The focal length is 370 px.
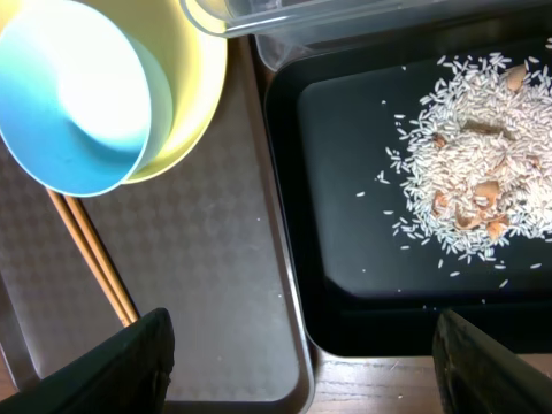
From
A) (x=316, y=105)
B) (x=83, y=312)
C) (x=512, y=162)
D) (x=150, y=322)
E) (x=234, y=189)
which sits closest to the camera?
(x=150, y=322)

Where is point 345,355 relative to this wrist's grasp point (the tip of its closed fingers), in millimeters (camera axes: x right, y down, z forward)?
(40, 63, 146)

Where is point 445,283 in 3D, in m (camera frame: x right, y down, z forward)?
(0.118, 0.053, 0.251)

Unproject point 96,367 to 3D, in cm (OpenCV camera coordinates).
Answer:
(-3.4, 3.0, 7.2)

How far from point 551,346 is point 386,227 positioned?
118 mm

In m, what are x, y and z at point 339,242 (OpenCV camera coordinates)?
(0.046, 0.025, 0.266)

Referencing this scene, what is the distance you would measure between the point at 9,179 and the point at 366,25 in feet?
1.043

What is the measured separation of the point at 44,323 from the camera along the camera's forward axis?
14.40 inches

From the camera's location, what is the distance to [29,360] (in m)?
0.382

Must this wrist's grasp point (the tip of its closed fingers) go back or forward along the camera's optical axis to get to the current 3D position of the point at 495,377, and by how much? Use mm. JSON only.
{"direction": "back", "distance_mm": 28}

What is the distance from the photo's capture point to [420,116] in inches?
9.12

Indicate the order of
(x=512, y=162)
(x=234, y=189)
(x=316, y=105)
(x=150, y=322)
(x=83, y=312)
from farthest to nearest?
(x=83, y=312)
(x=234, y=189)
(x=316, y=105)
(x=512, y=162)
(x=150, y=322)

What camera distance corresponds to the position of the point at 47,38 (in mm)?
260

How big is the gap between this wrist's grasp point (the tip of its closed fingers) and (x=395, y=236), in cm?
17.7

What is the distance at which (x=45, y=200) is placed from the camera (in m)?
0.330

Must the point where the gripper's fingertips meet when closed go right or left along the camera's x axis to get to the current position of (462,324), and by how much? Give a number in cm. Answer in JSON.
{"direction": "right", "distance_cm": 3.8}

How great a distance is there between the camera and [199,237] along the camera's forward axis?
29.7 centimetres

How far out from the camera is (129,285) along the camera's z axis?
1.076 feet

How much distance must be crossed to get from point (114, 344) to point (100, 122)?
251 mm

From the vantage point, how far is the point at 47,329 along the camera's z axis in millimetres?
367

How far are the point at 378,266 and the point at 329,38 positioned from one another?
0.513 ft

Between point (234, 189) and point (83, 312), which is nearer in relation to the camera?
point (234, 189)

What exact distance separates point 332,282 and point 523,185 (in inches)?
5.55

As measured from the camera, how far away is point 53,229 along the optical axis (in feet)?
1.101

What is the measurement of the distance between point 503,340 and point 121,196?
0.959ft

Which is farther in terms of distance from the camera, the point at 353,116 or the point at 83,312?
the point at 83,312

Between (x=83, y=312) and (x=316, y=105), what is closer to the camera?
(x=316, y=105)
